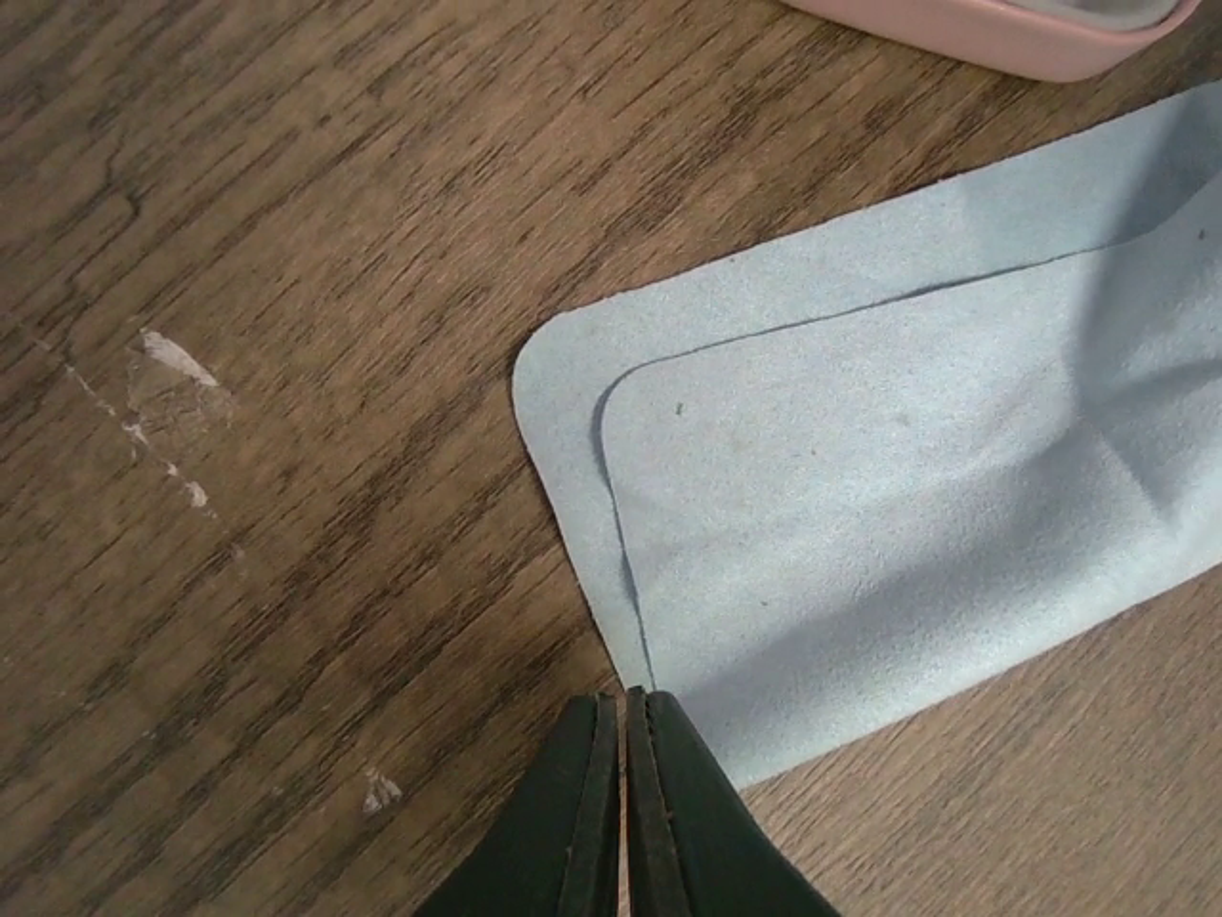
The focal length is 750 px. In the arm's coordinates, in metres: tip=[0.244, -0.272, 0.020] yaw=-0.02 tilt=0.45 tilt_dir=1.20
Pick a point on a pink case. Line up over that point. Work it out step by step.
Pink case: at (990, 33)
Going straight down, the gripper lands at: (609, 705)
Offset right in the picture ≈ 0.051 m
Offset up in the picture ≈ 0.093 m
Picture right, in the arm's axes = (cos(yaw), sin(yaw)) = (cos(-0.02), sin(-0.02)) = (1.000, -0.020)
Picture up, in the arm's axes = (-sin(yaw), cos(yaw)) = (0.020, 1.000)
Move = offset right · picture right + offset up · picture up = 0.051 · (1.000, -0.020) + 0.093 · (0.020, 1.000) = (0.053, 0.092) m
Target = tip + move = (0.244, -0.272) + (0.053, 0.092) = (0.297, -0.180) m
Length of the move = √(0.053² + 0.092²) = 0.106 m
Lined up before moving (within 0.02 m)? 0.106 ≥ 0.02, so no
